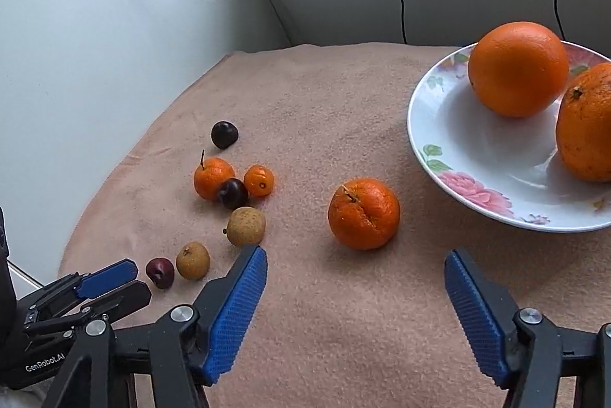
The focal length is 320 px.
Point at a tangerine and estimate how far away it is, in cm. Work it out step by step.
Location: (363, 213)
Endpoints: (361, 251), (366, 178)
Apparent span = √((366 - 361)² + (251 - 178)²) = 73 px
Real span ≈ 4.1 cm
Distance from the camera = focal length × real span / apparent span = 320 × 4.1 / 73 = 18.0 cm
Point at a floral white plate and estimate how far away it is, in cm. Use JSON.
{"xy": [459, 174], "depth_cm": 17.0}
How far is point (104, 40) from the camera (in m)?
0.301
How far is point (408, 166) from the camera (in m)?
0.216
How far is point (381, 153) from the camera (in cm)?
23.2
